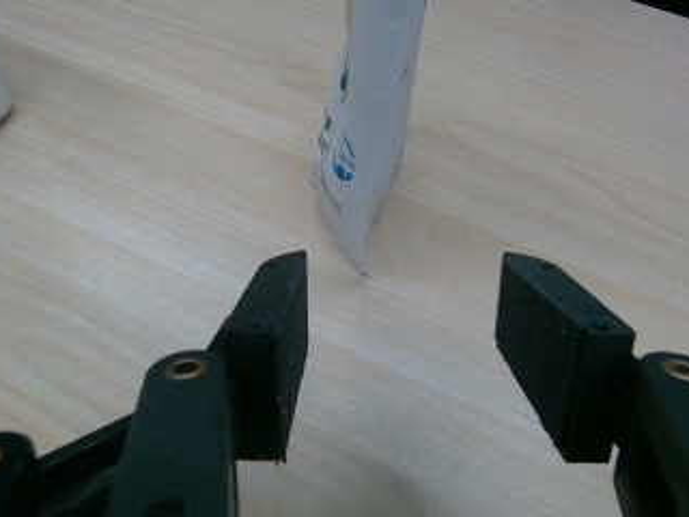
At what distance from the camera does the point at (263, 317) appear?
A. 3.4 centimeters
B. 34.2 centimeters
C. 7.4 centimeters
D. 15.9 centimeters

C. 7.4 centimeters

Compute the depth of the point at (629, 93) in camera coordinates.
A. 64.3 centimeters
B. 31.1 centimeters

B. 31.1 centimeters

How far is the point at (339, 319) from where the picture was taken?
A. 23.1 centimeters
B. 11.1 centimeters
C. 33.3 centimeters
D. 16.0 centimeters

D. 16.0 centimeters

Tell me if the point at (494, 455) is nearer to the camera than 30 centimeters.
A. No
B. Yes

B. Yes

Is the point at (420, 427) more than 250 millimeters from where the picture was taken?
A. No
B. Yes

A. No

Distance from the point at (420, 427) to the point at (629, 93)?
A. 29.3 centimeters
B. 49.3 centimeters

A. 29.3 centimeters

